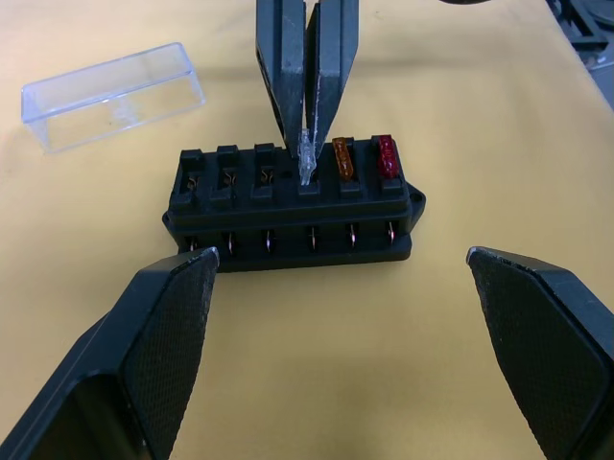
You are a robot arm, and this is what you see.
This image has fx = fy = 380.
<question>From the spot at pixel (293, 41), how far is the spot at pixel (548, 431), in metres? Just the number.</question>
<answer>0.122</answer>
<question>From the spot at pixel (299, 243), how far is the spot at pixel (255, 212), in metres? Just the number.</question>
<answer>0.022</answer>
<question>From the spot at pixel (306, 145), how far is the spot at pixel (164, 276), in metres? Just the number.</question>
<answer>0.078</answer>
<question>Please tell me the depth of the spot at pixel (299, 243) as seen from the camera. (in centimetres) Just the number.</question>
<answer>14.9</answer>
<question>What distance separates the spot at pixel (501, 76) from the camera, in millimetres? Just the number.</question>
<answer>210</answer>
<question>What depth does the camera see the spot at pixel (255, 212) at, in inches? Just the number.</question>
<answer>5.4</answer>
